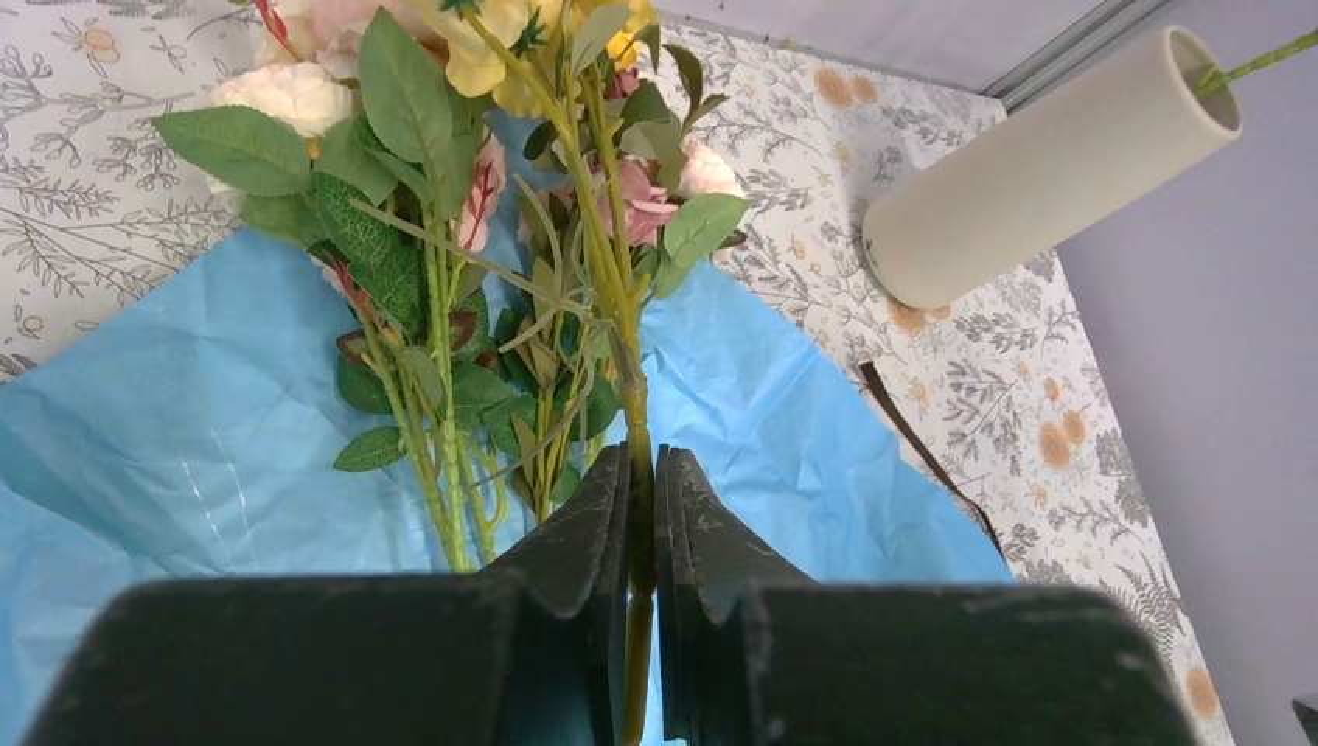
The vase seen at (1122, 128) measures 82 millimetres across.
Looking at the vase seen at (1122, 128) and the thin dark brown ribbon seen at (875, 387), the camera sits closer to the vase.
